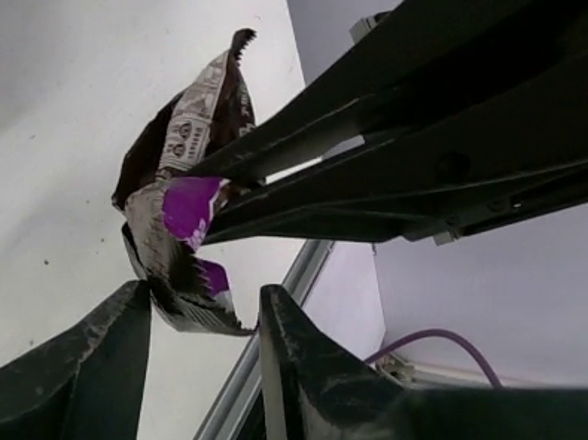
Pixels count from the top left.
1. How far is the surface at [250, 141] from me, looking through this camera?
0.155 metres
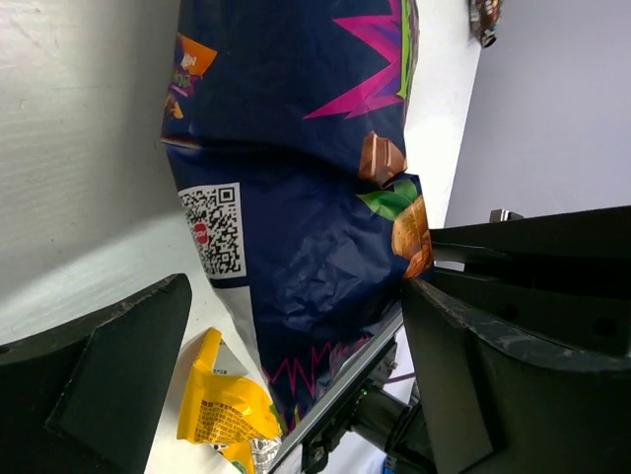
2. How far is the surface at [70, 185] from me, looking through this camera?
0.145 metres
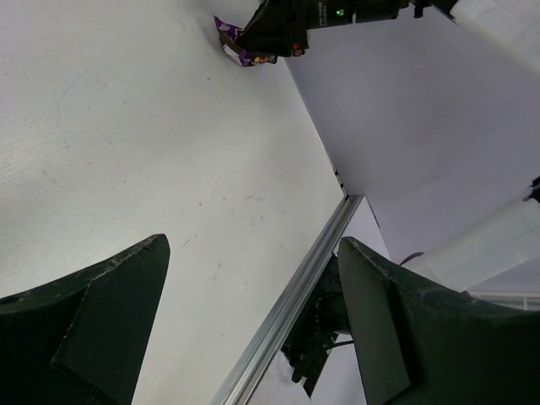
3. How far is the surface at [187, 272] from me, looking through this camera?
0.360 metres
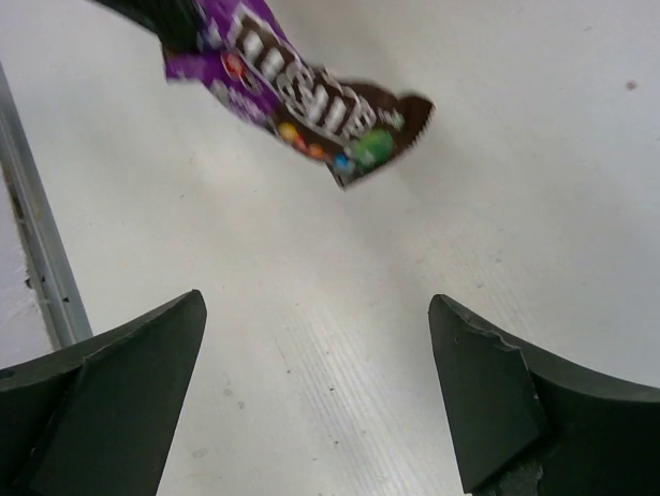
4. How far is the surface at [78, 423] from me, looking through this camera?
0.078 metres
